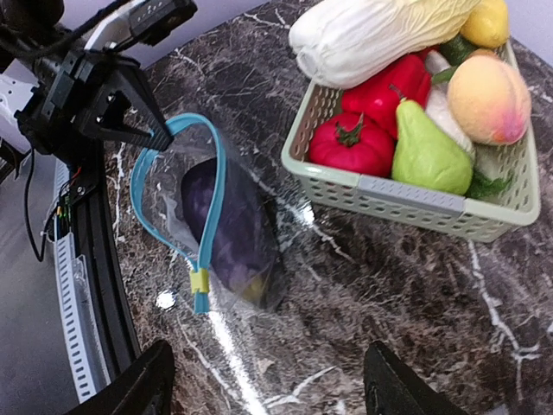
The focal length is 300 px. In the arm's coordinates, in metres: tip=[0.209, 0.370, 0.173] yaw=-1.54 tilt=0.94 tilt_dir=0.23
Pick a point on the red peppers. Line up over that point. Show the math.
Red peppers: at (397, 92)
Going straight down, the gripper lands at: (319, 349)
Offset right in the picture ~ 0.093 m
Offset up in the picture ~ 0.192 m
Picture right, in the arm's axes = (cos(yaw), sin(yaw)) = (cos(-1.54), sin(-1.54)) = (0.031, -1.000)
Picture up, in the arm's axes = (-sin(yaw), cos(yaw)) = (1.000, 0.031)
Move = offset right * picture right + offset up * picture up = 0.093 * (0.031, -1.000) + 0.192 * (1.000, 0.031) = (0.195, -0.087) m
Goal = tip + move = (0.209, 0.370) + (0.195, -0.087) = (0.404, 0.283) m
Distance to move = sqrt(0.195**2 + (-0.087)**2) = 0.214 m
Lined up before moving (within 0.02 m)? 0.214 >= 0.02, so no
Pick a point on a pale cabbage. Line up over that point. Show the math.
Pale cabbage: at (371, 35)
Going straight down, the gripper lands at: (319, 349)
Offset right in the picture ~ 0.077 m
Offset up in the picture ~ 0.214 m
Picture right, in the arm's axes = (cos(yaw), sin(yaw)) = (cos(-1.54), sin(-1.54)) = (0.031, -1.000)
Picture up, in the arm's axes = (-sin(yaw), cos(yaw)) = (1.000, 0.031)
Move = offset right * picture right + offset up * picture up = 0.077 * (0.031, -1.000) + 0.214 * (1.000, 0.031) = (0.216, -0.070) m
Goal = tip + move = (0.209, 0.370) + (0.216, -0.070) = (0.425, 0.300) m
Distance to move = sqrt(0.216**2 + (-0.070)**2) = 0.227 m
Lined up before moving (within 0.02 m)? 0.227 >= 0.02, so no
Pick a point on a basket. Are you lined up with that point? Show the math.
Basket: at (415, 203)
Going straight down, the gripper lands at: (319, 349)
Offset right in the picture ~ 0.082 m
Offset up in the picture ~ 0.093 m
Picture right, in the arm's axes = (cos(yaw), sin(yaw)) = (cos(-1.54), sin(-1.54)) = (0.031, -1.000)
Picture up, in the arm's axes = (-sin(yaw), cos(yaw)) = (1.000, 0.031)
Move = offset right * picture right + offset up * picture up = 0.082 * (0.031, -1.000) + 0.093 * (1.000, 0.031) = (0.096, -0.079) m
Goal = tip + move = (0.209, 0.370) + (0.096, -0.079) = (0.305, 0.291) m
Distance to move = sqrt(0.096**2 + (-0.079)**2) = 0.124 m
Lined up (within 0.02 m)? 0.124 >= 0.02, so no
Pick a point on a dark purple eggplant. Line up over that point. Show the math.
Dark purple eggplant: at (229, 226)
Going straight down, the gripper lands at: (319, 349)
Offset right in the picture ~ -0.055 m
Offset up in the picture ~ 0.092 m
Picture right, in the arm's axes = (cos(yaw), sin(yaw)) = (cos(-1.54), sin(-1.54)) = (0.031, -1.000)
Picture up, in the arm's axes = (-sin(yaw), cos(yaw)) = (1.000, 0.031)
Move = offset right * picture right + offset up * picture up = -0.055 * (0.031, -1.000) + 0.092 * (1.000, 0.031) = (0.090, 0.058) m
Goal = tip + move = (0.209, 0.370) + (0.090, 0.058) = (0.299, 0.428) m
Distance to move = sqrt(0.090**2 + 0.058**2) = 0.107 m
Lined up before moving (within 0.02 m)? 0.107 >= 0.02, so no
